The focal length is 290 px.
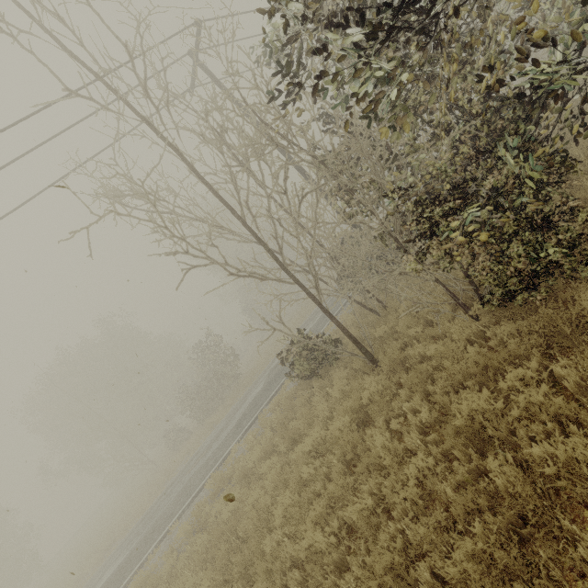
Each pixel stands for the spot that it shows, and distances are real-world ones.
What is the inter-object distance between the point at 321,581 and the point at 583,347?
513 cm

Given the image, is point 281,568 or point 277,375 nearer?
point 281,568

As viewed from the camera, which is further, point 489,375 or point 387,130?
point 489,375

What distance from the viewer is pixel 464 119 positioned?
16.9 ft

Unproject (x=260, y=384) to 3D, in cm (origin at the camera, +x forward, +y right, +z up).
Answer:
(1811, -207, -557)

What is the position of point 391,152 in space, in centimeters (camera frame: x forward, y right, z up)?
(633, 211, 304)

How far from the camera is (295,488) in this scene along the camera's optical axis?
6.36m

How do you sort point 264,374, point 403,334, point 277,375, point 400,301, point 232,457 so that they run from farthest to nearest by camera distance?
point 264,374 > point 277,375 > point 232,457 > point 400,301 > point 403,334

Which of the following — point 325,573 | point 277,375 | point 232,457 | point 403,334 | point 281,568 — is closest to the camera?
point 325,573

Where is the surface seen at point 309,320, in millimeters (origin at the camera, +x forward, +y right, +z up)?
(21859, 1127, -1947)

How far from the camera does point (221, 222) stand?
3369 centimetres

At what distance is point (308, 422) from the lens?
8641 millimetres

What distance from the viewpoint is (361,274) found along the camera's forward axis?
707 centimetres

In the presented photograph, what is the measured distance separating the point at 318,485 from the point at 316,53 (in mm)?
7357

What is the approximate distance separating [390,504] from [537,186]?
541cm

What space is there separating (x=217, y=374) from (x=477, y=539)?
897 inches

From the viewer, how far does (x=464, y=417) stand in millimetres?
4184

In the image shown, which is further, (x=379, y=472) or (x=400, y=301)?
(x=400, y=301)

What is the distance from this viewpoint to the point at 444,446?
13.6ft

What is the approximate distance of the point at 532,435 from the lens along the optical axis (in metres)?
3.69
